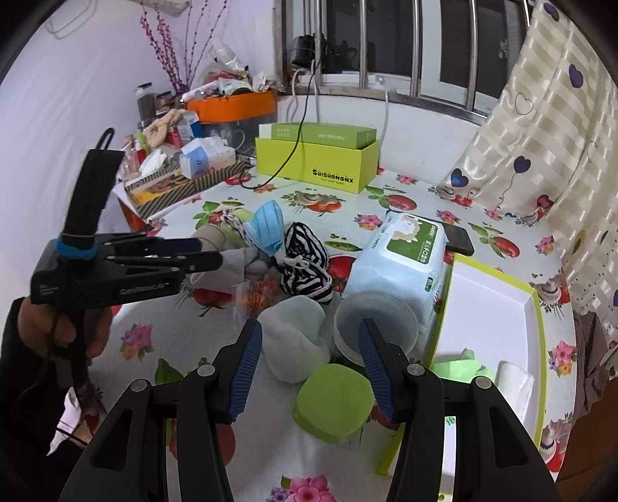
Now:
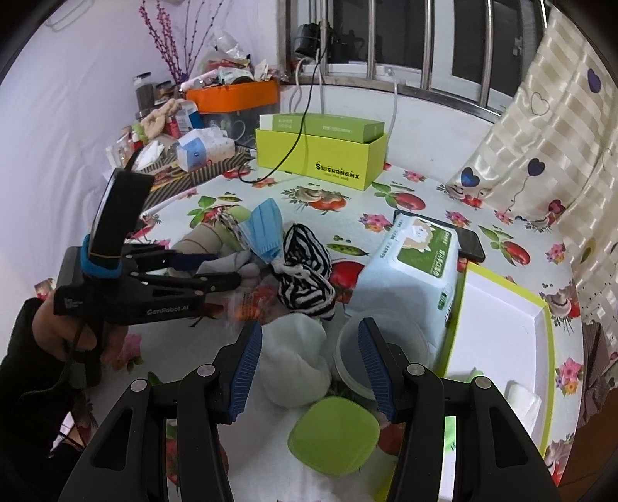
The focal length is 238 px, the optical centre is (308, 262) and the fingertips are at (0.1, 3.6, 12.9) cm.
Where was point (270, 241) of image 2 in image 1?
[273, 237]
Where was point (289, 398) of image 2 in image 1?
[293, 373]
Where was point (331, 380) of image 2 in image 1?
[330, 357]
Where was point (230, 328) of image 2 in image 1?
[238, 313]
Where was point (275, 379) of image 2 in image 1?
[279, 353]
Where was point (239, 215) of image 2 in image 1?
[243, 216]
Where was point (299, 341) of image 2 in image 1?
[300, 320]
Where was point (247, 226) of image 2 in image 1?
[251, 225]
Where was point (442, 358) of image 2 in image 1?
[432, 339]
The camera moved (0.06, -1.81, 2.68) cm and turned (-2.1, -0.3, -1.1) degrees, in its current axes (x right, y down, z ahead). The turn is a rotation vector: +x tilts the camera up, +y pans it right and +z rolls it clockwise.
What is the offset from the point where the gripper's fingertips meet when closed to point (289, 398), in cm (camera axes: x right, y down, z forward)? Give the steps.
Match in image 1: (293, 373)
Lens distortion: too large to triangulate
Depth by eye ≈ 15.8 cm
Right of the camera ≈ -1.4 cm
Down from the camera ≈ 10.2 cm
Offset = (right, down, depth) - fingertips = (-1.4, 10.2, 15.8) - (0.1, 3.6, 12.9) = (-1.5, 6.6, 2.9) cm
Would closing now pinch that exact spot? no
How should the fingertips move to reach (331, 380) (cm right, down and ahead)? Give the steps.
Match in image 1: (330, 357)
Lens distortion: too large to triangulate
Depth by eye ≈ 17.2 cm
Right of the camera ≈ 1.8 cm
Down from the camera ≈ 9.3 cm
Offset = (right, down, depth) - fingertips = (1.8, 9.3, 17.2) - (0.1, 3.6, 12.9) = (1.7, 5.7, 4.3) cm
Would closing now pinch that exact spot? no
